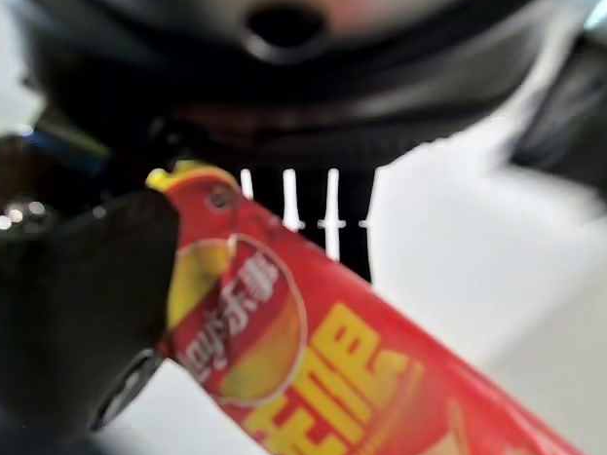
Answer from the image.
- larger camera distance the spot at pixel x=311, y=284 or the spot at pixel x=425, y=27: the spot at pixel x=311, y=284
